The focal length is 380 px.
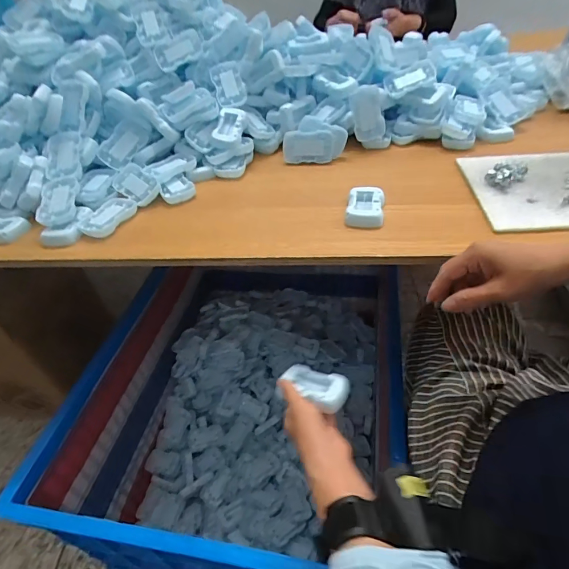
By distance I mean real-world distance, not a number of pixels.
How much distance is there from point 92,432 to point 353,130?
0.793 m

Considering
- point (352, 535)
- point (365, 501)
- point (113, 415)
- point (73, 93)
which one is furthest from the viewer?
point (113, 415)

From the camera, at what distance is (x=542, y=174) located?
55.7 cm

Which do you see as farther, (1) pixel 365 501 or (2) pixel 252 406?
(2) pixel 252 406

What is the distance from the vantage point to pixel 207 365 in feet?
3.287

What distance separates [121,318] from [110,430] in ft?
1.301

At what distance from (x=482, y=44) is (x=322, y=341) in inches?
31.08

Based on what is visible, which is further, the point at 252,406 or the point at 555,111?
the point at 252,406

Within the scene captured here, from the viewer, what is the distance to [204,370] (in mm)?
1009

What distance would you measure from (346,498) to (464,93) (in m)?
0.734

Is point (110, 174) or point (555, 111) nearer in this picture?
point (110, 174)

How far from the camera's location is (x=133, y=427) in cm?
92.5

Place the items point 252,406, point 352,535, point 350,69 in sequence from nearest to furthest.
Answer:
point 352,535, point 350,69, point 252,406

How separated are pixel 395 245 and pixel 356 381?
24.99 inches

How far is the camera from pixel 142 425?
0.950 m

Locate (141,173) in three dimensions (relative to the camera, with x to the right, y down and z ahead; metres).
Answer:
(-0.237, -0.184, 0.631)

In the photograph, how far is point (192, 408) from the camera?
40.34 inches

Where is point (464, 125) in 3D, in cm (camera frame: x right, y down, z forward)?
(31.2, -27.6, 66.1)

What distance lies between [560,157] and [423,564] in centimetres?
62.4

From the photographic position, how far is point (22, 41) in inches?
26.08

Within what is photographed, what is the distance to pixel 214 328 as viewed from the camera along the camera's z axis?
1033mm

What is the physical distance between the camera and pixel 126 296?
112.7 cm

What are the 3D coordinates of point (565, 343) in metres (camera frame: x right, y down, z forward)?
(0.856, 0.180, 1.159)
